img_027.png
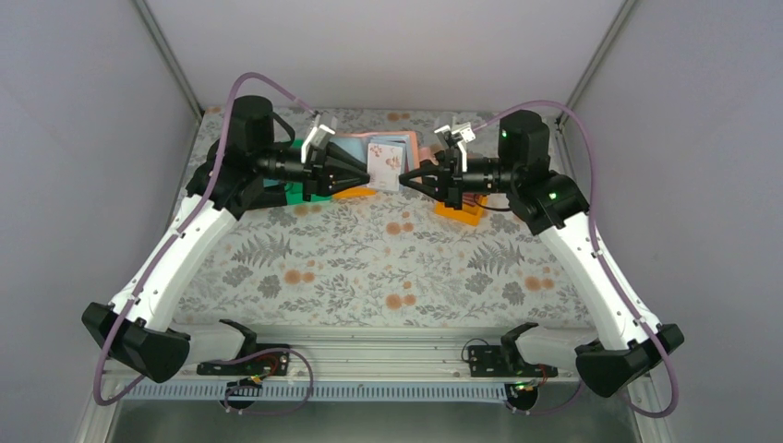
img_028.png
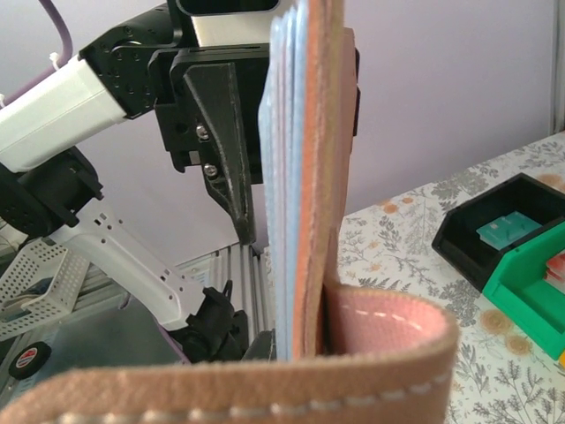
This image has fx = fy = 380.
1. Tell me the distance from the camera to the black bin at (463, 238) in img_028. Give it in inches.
Its depth is about 23.9 in.
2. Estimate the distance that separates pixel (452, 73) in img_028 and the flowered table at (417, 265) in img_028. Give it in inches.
They're about 14.7 in apart.
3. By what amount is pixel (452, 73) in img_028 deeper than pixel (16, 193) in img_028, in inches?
About 12.8 in further away.
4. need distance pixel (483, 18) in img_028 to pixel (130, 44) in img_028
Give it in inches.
It comes to 25.5 in.
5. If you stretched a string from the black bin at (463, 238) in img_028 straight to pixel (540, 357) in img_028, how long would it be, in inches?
I'd say 8.3 in.
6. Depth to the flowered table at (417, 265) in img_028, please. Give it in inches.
It's roughly 24.9 in from the lens.
